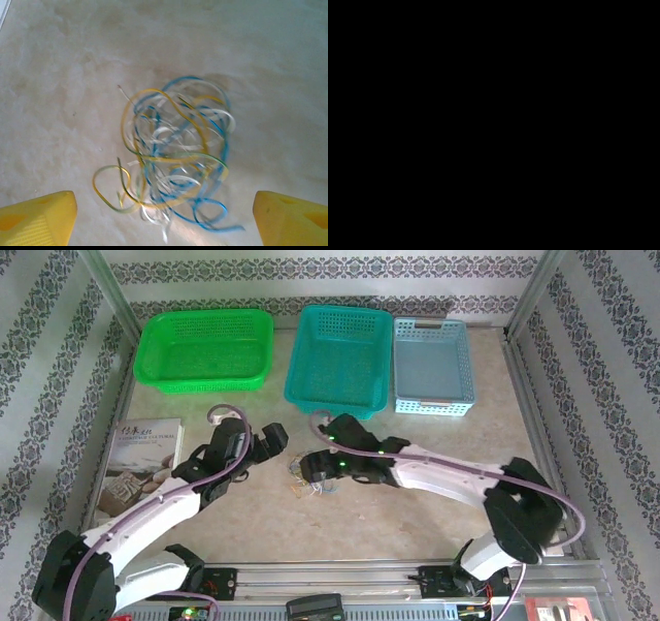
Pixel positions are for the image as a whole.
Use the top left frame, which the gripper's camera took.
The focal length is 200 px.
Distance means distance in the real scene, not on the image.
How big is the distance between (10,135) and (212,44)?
284 mm

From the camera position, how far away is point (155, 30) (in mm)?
208

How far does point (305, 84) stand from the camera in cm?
15.4

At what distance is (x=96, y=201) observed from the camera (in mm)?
210

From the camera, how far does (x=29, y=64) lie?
10.86 inches

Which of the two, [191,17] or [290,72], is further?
[191,17]

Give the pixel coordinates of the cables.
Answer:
(174, 159)

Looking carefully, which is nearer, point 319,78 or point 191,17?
point 319,78

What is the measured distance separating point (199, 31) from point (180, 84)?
5.4 centimetres

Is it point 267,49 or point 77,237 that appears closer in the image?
point 267,49

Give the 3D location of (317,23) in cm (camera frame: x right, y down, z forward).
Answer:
(11.9, -7.9, 15.6)

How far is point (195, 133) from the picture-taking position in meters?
0.181

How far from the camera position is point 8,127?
27.7 centimetres

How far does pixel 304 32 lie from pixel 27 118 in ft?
1.041

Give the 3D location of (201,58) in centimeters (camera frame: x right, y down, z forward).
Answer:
(3.4, -6.2, 18.7)

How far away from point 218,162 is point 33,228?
13.8 cm

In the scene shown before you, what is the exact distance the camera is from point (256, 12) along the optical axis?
0.568 ft

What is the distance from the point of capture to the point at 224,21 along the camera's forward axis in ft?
0.599
